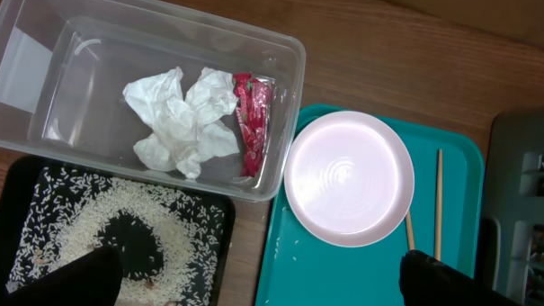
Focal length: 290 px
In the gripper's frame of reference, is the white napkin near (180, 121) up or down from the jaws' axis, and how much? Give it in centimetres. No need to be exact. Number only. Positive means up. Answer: -4
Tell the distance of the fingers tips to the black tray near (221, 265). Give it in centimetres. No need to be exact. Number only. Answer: 31
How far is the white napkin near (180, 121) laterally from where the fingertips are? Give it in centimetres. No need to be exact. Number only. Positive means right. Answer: -10
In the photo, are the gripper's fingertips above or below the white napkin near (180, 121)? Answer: below
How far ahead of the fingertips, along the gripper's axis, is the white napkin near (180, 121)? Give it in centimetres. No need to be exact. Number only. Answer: 27
